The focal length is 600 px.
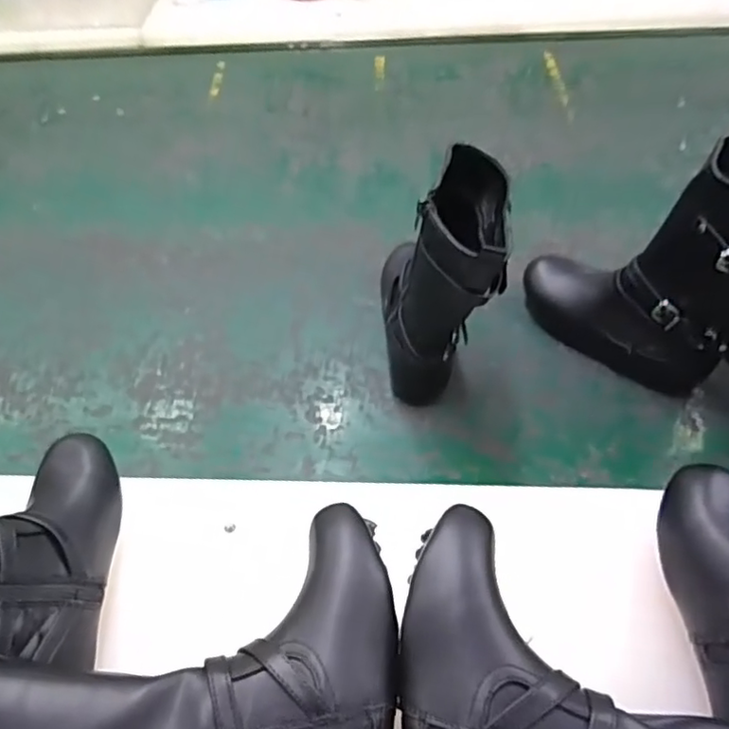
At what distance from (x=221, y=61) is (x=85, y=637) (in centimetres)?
96.2

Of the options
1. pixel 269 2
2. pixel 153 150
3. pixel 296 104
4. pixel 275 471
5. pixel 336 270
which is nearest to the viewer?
pixel 275 471

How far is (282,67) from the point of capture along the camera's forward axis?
1011 mm

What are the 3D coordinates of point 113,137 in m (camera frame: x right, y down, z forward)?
(-0.372, -0.328, 0.852)

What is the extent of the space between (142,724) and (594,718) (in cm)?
20.2

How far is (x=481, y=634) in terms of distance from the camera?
0.286m

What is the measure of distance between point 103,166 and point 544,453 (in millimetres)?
677

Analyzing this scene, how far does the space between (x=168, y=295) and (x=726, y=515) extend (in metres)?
0.532

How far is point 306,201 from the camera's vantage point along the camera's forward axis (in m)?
0.754

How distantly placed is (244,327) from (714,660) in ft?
1.526

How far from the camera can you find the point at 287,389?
56.2cm

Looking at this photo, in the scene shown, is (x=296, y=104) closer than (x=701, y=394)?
No

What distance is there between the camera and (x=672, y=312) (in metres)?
0.528

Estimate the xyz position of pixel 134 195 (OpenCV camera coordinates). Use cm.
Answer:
(-30.3, -21.7, 75.7)

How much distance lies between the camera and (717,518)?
0.375 m

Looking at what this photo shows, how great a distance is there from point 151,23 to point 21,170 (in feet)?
1.348

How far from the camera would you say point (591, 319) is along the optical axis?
583mm

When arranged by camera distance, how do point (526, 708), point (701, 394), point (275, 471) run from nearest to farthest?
point (526, 708)
point (275, 471)
point (701, 394)

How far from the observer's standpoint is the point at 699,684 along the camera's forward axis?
349 mm

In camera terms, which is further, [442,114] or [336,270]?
[442,114]

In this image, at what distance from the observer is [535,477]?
512 mm

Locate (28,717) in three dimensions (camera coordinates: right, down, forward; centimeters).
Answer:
(-15.1, 15.8, 24.0)

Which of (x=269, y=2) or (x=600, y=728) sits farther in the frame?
(x=269, y=2)
